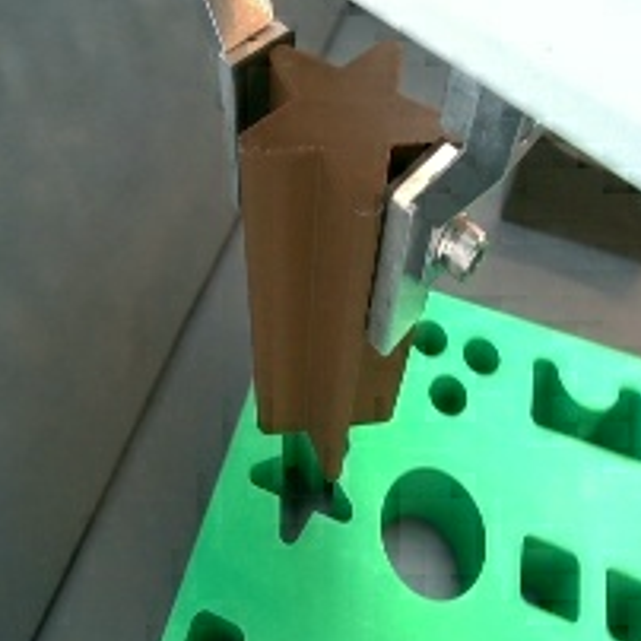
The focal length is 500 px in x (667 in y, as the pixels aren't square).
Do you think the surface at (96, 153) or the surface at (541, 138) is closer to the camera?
The surface at (96, 153)
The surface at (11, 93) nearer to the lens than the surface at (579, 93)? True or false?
False
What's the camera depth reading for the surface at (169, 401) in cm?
33.9 centimeters
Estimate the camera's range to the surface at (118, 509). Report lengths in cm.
30.1 centimeters
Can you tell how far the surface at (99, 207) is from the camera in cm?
32.6 centimeters
